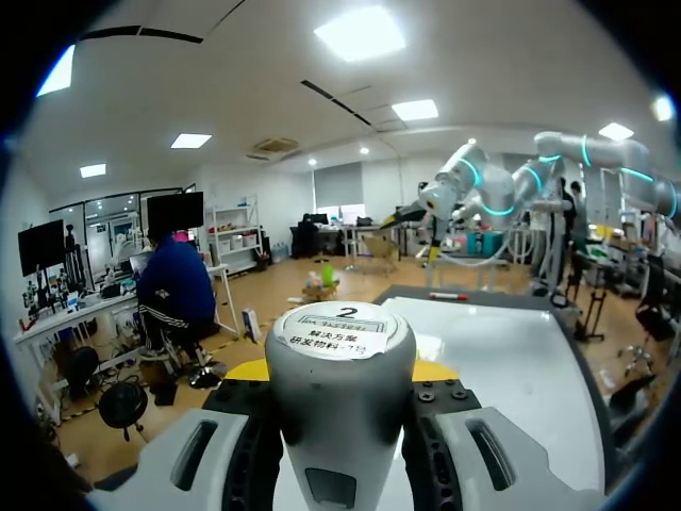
1. Would you say the point at x=514, y=161 or the point at x=344, y=108 is farther from the camera?
point at x=514, y=161
2. which one is more distant the point at x=219, y=127 or the point at x=227, y=269
point at x=227, y=269
3. Which one is less deep in the scene, the point at x=441, y=144 or the point at x=458, y=400?
point at x=458, y=400
